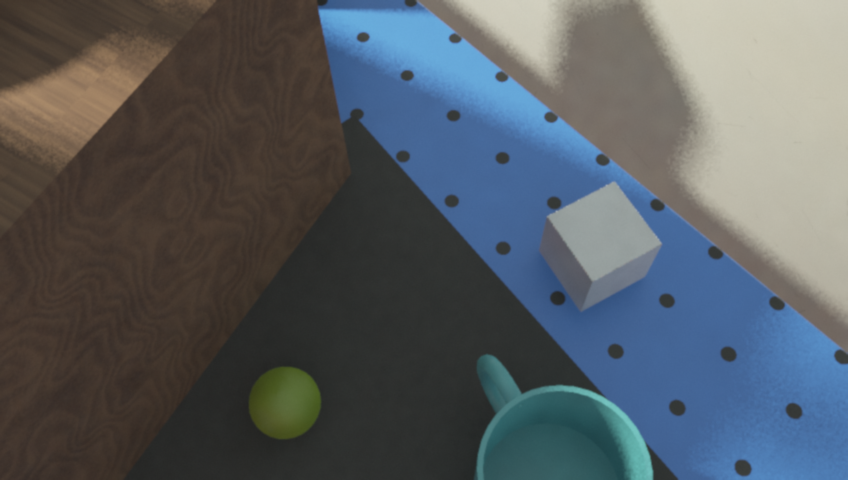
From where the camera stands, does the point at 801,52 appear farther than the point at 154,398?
Yes

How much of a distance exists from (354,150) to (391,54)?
9.0cm

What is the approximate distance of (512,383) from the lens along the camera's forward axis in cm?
46.8

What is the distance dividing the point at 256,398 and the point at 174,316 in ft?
0.226

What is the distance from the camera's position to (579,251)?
52.0 centimetres

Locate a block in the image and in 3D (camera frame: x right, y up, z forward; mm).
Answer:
[598, 246], at (107, -4, 522)

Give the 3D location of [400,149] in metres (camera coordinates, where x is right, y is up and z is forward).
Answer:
(-0.017, 0.065, 0.615)

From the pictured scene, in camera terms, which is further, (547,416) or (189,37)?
(547,416)

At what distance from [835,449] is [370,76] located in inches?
15.89

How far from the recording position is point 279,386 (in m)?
0.496

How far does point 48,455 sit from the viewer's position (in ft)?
1.400

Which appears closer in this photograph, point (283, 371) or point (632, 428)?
point (632, 428)

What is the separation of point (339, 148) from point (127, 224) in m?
0.200

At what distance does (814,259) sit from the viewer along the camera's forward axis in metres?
0.796

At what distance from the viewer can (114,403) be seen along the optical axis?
1.513ft

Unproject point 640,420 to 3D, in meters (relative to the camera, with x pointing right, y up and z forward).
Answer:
(0.134, -0.111, 0.526)

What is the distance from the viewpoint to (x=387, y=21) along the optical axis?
66.6 cm

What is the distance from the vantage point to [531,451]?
0.514m
